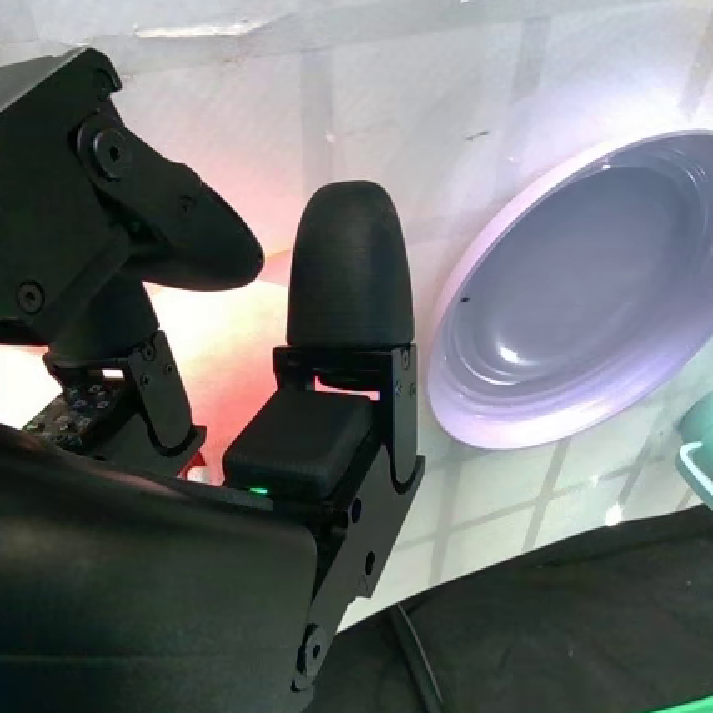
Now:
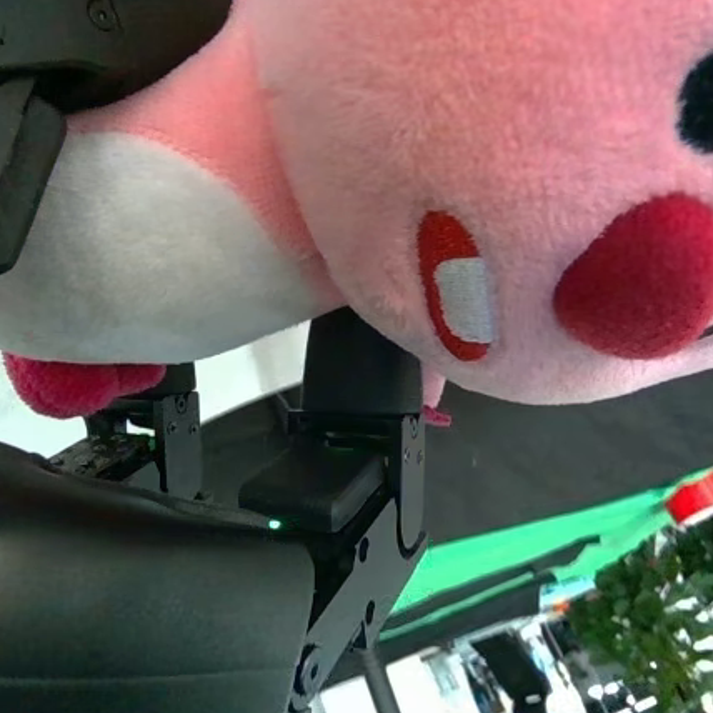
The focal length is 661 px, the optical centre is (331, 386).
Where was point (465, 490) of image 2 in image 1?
[568, 683]
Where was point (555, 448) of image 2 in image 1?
[646, 642]
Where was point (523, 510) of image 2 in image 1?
[625, 704]
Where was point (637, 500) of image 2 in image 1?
out of view
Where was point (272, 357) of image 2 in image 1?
[439, 558]
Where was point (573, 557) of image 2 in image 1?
out of view
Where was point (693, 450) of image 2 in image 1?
out of view
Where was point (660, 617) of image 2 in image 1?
out of view
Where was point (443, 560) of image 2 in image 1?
out of view
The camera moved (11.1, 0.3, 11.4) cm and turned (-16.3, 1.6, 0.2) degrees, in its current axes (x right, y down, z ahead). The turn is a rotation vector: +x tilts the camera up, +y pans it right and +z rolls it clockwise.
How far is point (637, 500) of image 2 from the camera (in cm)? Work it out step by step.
Match in image 1: out of view, so can't triangulate
Depth by eye ≈ 81.2 cm
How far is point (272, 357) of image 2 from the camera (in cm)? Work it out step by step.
Match in image 1: (439, 558)
Lens distortion: small
Corrected for the turn = (439, 558) rotated by (16.3, -1.6, -0.2) degrees = (417, 366)
Shift in x = 417 − 272 = 145 px
Pixels from centre = 417 − 331 = 86 px
Depth = (focal length × move right − pixels from centre × move ahead) / shift = (661 × 11.1 − 86 × 11.4) / 145 = (7337.1 − 980.4) / 145 = 6356.7 / 145 = 43.8 cm
